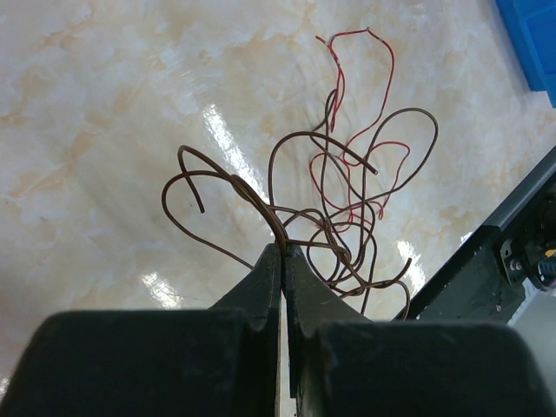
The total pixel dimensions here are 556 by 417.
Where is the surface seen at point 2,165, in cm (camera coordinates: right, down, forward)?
(-13.6, -2.1, 16.3)

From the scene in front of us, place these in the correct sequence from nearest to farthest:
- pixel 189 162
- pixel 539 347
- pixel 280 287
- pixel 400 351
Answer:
pixel 400 351
pixel 280 287
pixel 189 162
pixel 539 347

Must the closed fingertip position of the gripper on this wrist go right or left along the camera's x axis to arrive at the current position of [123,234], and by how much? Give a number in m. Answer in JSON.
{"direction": "left", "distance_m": 0.092}

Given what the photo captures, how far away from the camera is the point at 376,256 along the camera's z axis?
293 mm

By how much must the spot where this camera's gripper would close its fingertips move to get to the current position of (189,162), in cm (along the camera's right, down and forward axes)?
(-5.8, -4.8, 5.8)

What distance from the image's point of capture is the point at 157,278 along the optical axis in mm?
205

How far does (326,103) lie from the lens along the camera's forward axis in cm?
25.1

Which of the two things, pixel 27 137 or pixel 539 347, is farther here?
pixel 539 347

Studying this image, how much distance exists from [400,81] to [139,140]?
0.704 ft

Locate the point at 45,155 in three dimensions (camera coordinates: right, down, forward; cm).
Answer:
(-12.1, -2.7, 17.1)

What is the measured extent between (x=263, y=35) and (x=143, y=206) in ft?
0.441

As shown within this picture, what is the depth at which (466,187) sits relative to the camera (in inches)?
13.62

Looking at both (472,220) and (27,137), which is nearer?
(27,137)

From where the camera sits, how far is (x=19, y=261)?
17.0 cm

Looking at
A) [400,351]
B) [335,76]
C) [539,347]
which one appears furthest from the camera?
[539,347]

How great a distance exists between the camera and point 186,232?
21.0 cm

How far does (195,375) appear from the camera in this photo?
0.030 meters

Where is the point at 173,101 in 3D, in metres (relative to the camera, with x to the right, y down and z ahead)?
(-0.064, -0.063, 0.199)

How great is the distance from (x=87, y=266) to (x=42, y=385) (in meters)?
0.178

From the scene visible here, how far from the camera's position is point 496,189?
37.2 centimetres

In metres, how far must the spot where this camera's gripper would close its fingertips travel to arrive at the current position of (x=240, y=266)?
0.089

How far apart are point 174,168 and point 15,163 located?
0.252 ft

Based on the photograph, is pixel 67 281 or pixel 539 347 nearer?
pixel 67 281

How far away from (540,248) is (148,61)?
0.454 meters

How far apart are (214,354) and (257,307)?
0.161 feet

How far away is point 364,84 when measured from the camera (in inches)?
10.52

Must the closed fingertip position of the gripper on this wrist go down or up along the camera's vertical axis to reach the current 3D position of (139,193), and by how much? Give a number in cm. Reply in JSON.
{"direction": "up", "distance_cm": 2.8}
